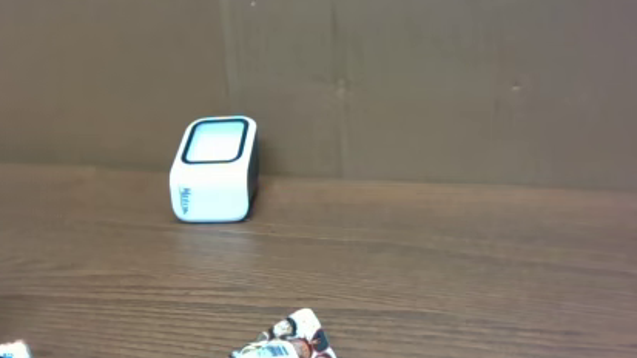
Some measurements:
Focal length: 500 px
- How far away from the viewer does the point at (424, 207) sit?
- Estimated at 56.3 cm.
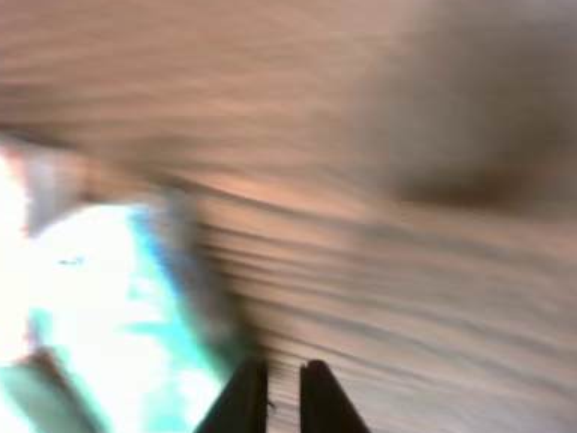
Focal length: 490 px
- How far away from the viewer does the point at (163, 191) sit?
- Estimated at 15.2 cm.
